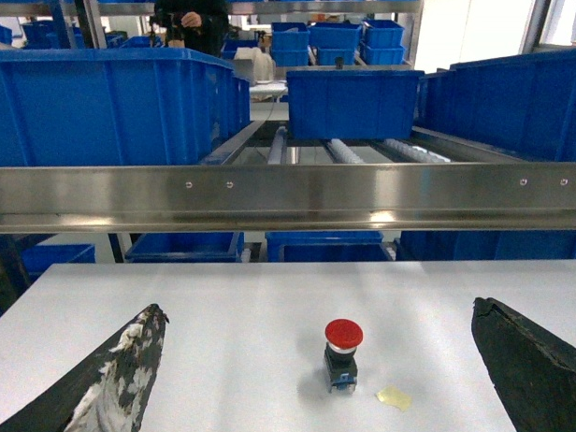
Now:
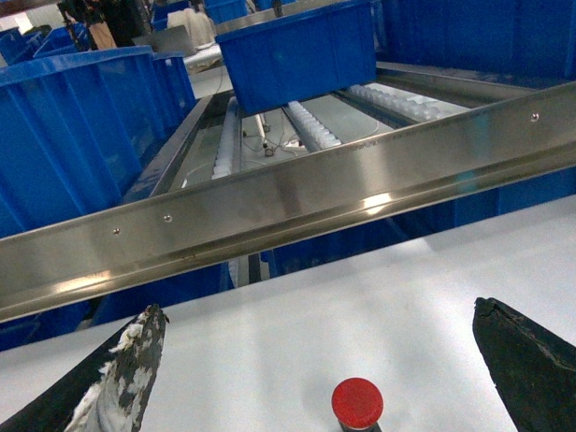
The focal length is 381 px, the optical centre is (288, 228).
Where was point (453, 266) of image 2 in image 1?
[438, 285]
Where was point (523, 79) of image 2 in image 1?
[523, 157]
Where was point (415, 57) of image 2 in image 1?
[446, 128]
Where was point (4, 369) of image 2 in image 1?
[55, 275]
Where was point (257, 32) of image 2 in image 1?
[320, 76]
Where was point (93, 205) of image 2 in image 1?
[178, 161]
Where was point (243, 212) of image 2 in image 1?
[286, 196]
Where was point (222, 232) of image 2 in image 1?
[265, 207]
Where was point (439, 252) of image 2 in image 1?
[431, 274]
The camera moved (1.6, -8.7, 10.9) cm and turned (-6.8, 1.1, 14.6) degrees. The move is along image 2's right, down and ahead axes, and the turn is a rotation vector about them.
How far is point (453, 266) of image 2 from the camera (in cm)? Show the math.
In image 1: (438, 285)
Lens distortion: small
Without the rotation = (438, 285) rotated by (6.8, -1.1, -14.6) degrees = (433, 202)
Disparity in y = 202 - 266 = -64 px
Pixels from centre = 202 - 228 = -26 px
Depth = (focal length * move down - pixels from centre * move ahead) / disparity = (381 * (-8.7) - (-26) * 10.9) / (-64) = (-3314.7 - (-283.4)) / (-64) = -3031.3 / (-64) = 47.4 cm
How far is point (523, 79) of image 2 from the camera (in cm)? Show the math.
In image 1: (523, 157)
Lens distortion: small
Without the rotation = (523, 157) rotated by (6.8, -1.1, -14.6) degrees = (490, 52)
Disparity in x = 490 - 523 = -33 px
Pixels from centre = 490 - 288 = 202 px
Depth = (focal length * move right - pixels from centre * move ahead) / disparity = (381 * 1.6 - 202 * 10.9) / (-33) = (609.6 - 2201.8) / (-33) = -1592.2 / (-33) = 48.2 cm
